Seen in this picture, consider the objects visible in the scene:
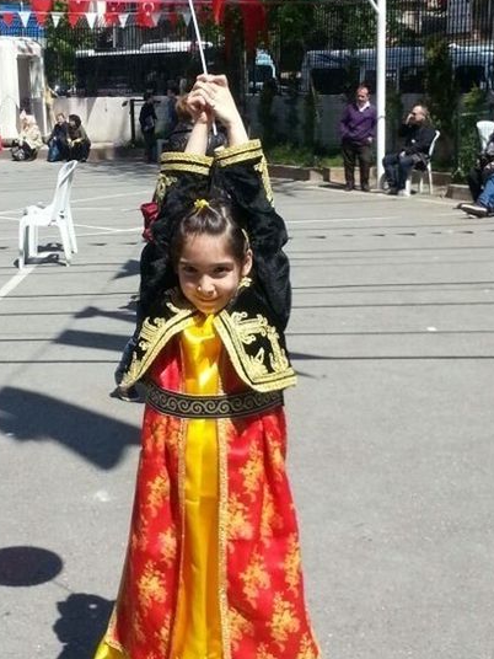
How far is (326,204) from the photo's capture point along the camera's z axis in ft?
49.4

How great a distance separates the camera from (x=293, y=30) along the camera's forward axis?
870 inches

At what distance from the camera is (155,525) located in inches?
108

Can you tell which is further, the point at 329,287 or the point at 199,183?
the point at 329,287

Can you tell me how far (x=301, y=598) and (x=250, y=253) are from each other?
3.07 ft

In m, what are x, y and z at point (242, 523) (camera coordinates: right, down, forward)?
(-0.01, 0.51, 2.69)

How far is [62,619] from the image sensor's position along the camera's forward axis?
361cm

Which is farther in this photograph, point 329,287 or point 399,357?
point 329,287

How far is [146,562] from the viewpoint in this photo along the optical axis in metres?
2.74

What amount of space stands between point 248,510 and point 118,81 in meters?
28.1

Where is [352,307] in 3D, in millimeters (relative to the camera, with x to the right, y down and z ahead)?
(831, -172, 8133)

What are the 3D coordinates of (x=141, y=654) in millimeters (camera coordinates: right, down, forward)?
(-282, 868, 2756)

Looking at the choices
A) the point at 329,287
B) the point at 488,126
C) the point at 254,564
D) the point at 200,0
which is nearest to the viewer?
the point at 254,564

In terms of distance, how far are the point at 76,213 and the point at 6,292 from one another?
5.82 meters

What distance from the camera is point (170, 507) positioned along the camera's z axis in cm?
274

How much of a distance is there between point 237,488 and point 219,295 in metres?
0.51

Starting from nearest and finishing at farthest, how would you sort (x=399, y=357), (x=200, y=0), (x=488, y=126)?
(x=399, y=357) → (x=488, y=126) → (x=200, y=0)

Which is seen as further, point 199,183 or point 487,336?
point 487,336

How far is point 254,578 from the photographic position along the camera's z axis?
2.71m

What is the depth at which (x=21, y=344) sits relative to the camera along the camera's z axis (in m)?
7.25

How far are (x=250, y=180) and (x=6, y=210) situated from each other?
1294 centimetres

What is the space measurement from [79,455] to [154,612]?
244cm

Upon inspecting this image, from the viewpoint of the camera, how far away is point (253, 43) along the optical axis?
2334cm
